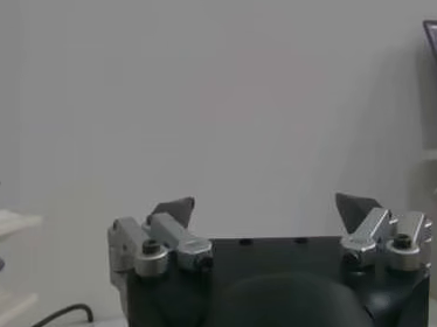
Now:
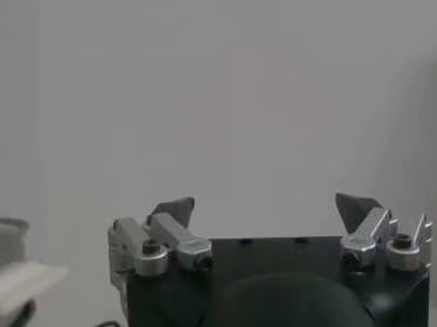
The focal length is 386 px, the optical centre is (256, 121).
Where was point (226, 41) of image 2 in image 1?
[201, 26]
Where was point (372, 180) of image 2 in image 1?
[343, 163]
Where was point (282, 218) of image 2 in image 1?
[256, 201]
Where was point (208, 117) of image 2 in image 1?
[183, 100]
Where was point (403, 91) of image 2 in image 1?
[372, 78]
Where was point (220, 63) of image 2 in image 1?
[195, 47]
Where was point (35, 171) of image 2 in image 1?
[4, 152]
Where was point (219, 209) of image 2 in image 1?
[193, 191]
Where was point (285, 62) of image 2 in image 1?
[259, 48]
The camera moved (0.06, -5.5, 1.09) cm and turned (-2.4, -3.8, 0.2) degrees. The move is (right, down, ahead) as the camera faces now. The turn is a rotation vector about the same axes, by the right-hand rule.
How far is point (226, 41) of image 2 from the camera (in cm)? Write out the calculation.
Match in image 1: (201, 26)
Lens distortion: small
Corrected for the turn = (201, 26) rotated by (2.4, 3.8, -0.2) degrees = (226, 10)
Shift in y = 10 − 41 = -31 px
Pixels from centre = 10 − 121 = -111 px
Depth = (focal length × move down − pixels from centre × move ahead) ÷ shift = (386 × (-5.5) − (-111) × 1.09) ÷ (-31) = (-2123 − (-120.99)) ÷ (-31) = -2002.01 ÷ (-31) = 64.6 cm
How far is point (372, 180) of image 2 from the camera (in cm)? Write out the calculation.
Match in image 1: (343, 163)
Lens distortion: small
Corrected for the turn = (343, 163) rotated by (2.4, 3.8, -0.2) degrees = (370, 147)
Shift in y = 147 − 180 = -33 px
Pixels from centre = 147 − 121 = 26 px
Depth = (focal length × move down − pixels from centre × move ahead) ÷ shift = (386 × (-5.5) − 26 × 1.09) ÷ (-33) = (-2123 − 28.34) ÷ (-33) = -2151.34 ÷ (-33) = 65.2 cm
